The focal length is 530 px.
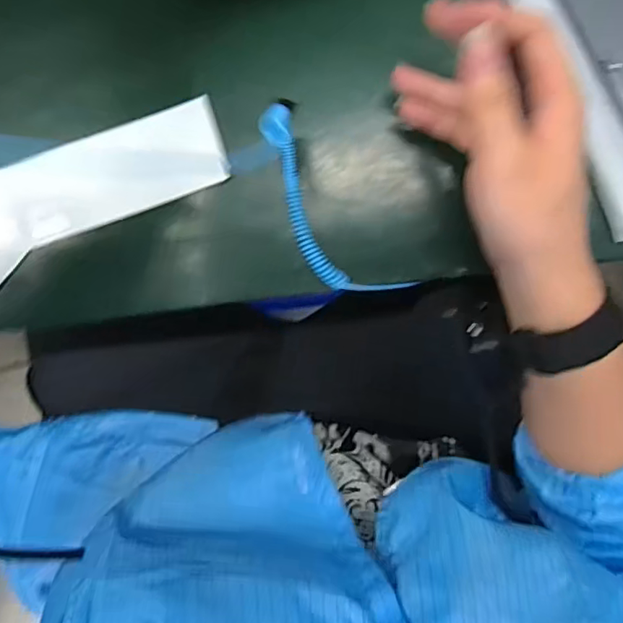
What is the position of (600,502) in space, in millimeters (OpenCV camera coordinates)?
(155, 97, 297)

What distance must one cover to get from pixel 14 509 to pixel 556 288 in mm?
451

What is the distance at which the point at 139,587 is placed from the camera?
0.224 meters

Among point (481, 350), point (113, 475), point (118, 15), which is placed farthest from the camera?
point (113, 475)

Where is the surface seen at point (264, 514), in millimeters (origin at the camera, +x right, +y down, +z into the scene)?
(-22, 98, 295)

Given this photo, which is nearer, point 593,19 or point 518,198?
point 518,198

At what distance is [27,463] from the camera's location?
0.478 meters

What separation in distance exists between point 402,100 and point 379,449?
240 millimetres

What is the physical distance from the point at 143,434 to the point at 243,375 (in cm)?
9.6

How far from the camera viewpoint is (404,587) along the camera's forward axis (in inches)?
9.65

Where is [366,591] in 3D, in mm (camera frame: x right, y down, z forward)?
(24, 110, 242)

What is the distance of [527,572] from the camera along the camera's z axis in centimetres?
25.1

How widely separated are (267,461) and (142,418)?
18.1 centimetres

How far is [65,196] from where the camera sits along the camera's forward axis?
0.343m

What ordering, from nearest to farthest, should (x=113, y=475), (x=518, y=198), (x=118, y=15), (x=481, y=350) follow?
(x=518, y=198), (x=481, y=350), (x=118, y=15), (x=113, y=475)

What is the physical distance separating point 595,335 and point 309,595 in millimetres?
170

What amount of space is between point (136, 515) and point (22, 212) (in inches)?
7.76

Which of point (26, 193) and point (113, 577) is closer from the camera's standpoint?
point (113, 577)

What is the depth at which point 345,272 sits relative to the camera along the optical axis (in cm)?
33.3

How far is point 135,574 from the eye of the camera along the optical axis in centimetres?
23.1

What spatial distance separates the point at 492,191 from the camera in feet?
0.748

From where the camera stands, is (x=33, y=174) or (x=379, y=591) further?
(x=33, y=174)

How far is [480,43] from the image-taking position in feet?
0.670
